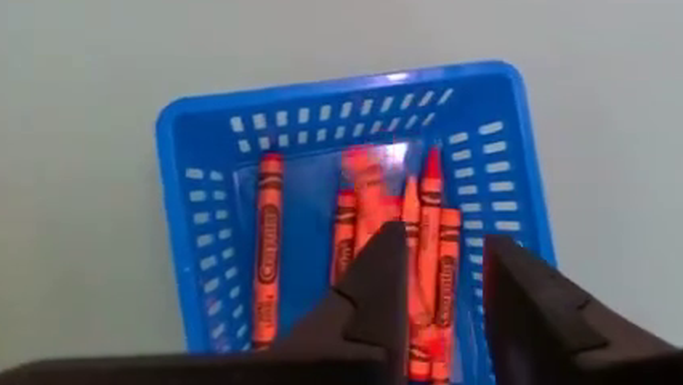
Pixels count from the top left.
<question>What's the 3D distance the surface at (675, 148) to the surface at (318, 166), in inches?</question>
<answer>7 in.</answer>
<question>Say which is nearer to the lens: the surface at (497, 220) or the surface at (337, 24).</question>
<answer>The surface at (497, 220).</answer>
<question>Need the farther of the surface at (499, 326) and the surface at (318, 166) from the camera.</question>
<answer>The surface at (318, 166).</answer>
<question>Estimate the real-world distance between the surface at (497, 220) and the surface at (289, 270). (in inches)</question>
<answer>3 in.</answer>
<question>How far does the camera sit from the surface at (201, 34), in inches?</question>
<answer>8 in.</answer>
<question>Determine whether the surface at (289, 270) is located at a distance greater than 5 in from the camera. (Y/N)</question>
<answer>Y.</answer>
